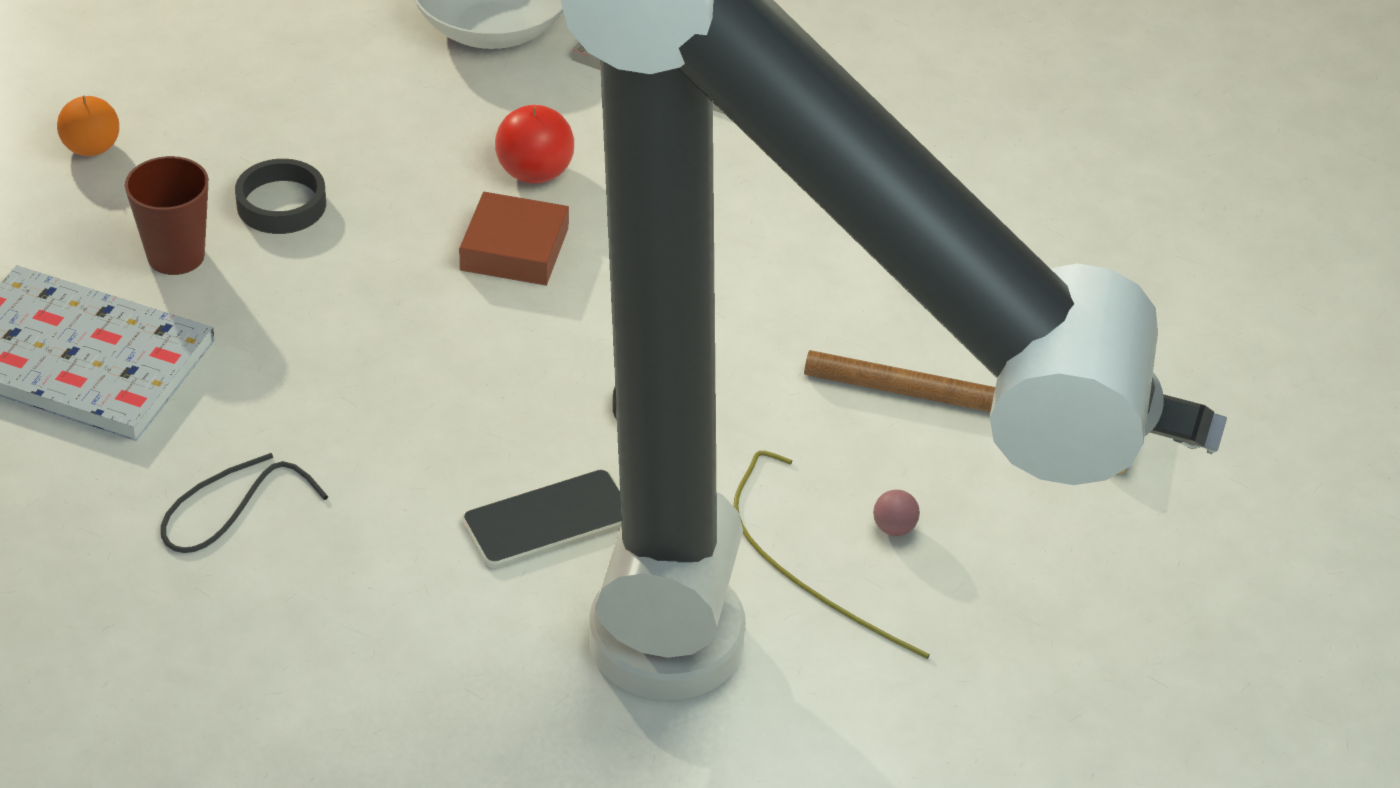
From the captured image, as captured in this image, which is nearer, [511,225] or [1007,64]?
[511,225]

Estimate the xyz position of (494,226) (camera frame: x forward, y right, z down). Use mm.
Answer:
(2687, -208, -169)

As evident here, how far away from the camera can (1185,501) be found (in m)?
2.50

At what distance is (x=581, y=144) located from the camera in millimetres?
2835

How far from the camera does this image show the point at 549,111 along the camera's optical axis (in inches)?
108.45

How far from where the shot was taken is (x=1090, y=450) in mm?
1808

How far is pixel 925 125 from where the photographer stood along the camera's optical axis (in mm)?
2883

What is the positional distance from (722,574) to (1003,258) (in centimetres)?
53.9

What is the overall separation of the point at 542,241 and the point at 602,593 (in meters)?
0.55

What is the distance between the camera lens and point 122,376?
2528mm

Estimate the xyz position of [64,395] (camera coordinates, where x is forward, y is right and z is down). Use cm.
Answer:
(250.7, -59.9, 0.1)

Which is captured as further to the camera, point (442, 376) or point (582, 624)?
point (442, 376)

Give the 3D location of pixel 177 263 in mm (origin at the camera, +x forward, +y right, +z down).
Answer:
(2648, -520, -130)

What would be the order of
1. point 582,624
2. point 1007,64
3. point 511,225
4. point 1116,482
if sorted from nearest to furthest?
point 582,624
point 1116,482
point 511,225
point 1007,64

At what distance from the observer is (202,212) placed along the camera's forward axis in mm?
2622

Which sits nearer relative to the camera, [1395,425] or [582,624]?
[582,624]

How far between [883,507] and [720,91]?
69.6 centimetres

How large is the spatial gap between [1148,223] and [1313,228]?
0.571ft

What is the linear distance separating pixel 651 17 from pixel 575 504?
740mm

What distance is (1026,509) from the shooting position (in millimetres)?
2482

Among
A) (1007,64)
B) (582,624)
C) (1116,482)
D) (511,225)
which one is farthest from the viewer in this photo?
(1007,64)

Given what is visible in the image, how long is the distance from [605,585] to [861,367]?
45.9 cm

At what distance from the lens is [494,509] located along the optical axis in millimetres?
2442
